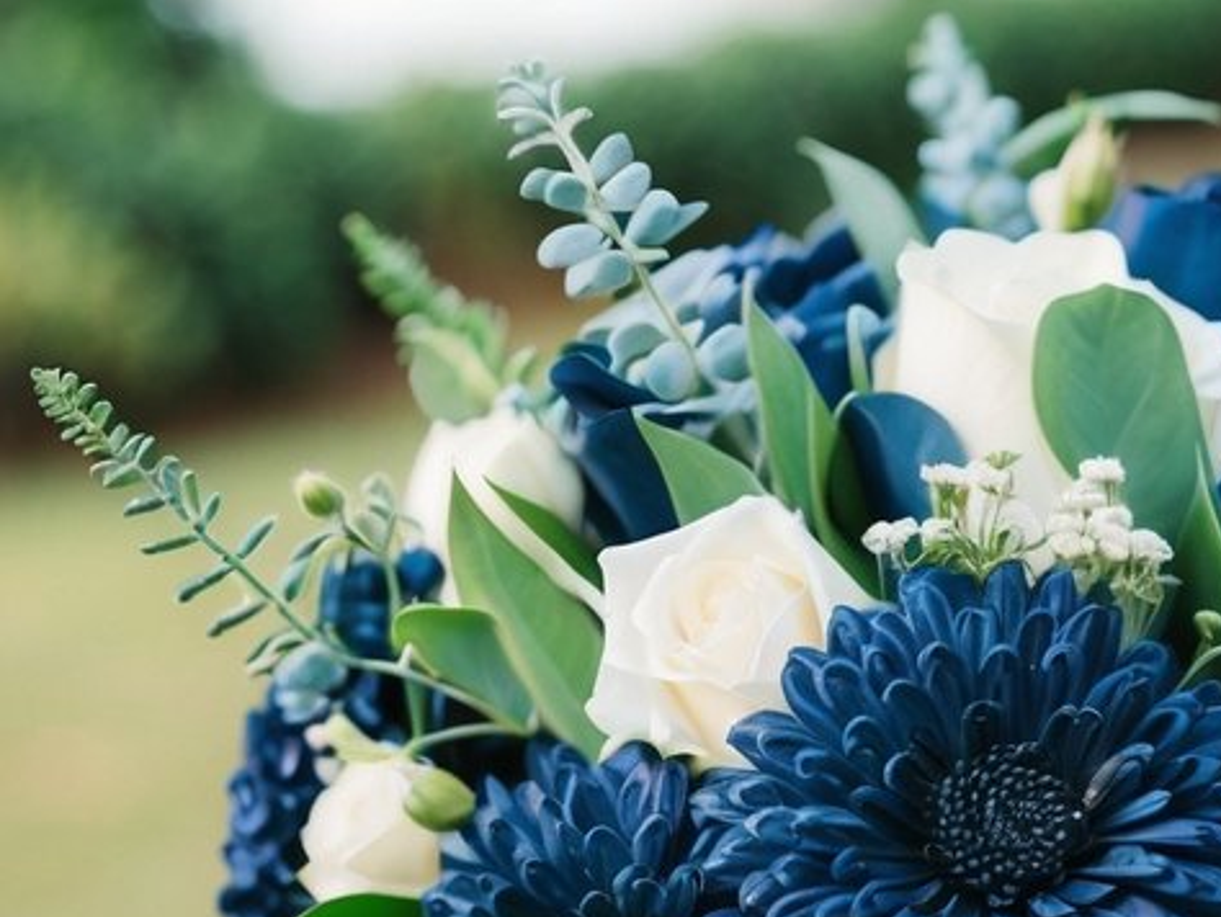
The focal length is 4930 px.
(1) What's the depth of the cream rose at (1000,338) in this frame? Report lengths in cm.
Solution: ~87 cm
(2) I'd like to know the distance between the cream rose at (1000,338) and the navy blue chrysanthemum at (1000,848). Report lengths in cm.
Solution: ~10 cm
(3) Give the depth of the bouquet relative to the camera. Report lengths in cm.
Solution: ~81 cm
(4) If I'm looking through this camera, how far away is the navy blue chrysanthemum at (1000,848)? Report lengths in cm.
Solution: ~82 cm
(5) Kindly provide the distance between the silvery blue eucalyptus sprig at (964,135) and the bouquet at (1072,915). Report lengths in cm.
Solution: ~21 cm
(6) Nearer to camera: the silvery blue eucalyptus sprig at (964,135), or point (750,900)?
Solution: Point (750,900)
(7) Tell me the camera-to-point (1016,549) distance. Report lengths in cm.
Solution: ~84 cm
